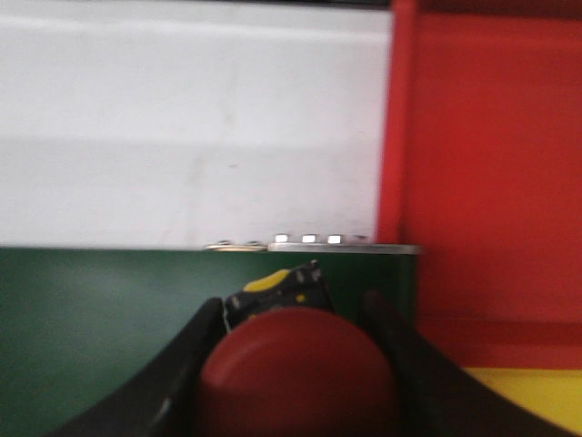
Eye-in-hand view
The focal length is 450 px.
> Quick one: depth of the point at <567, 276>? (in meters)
The point at <567, 276> sits about 0.289 meters away.
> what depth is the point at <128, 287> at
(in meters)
About 0.223 meters.
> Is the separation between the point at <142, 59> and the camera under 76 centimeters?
yes
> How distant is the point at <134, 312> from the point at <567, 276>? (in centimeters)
Best guess: 26.4 centimeters.
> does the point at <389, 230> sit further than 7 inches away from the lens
yes
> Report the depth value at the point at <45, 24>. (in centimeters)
The camera is 31.7 centimeters from the point at <45, 24>.
